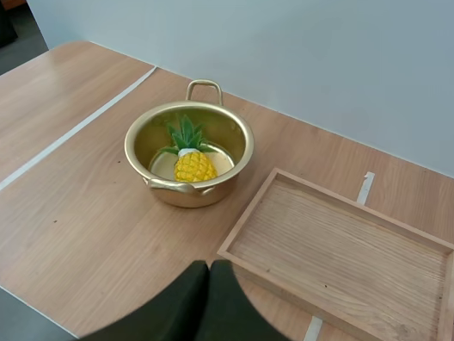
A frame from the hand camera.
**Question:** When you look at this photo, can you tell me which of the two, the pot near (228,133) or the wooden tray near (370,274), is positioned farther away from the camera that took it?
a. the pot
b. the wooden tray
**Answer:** a

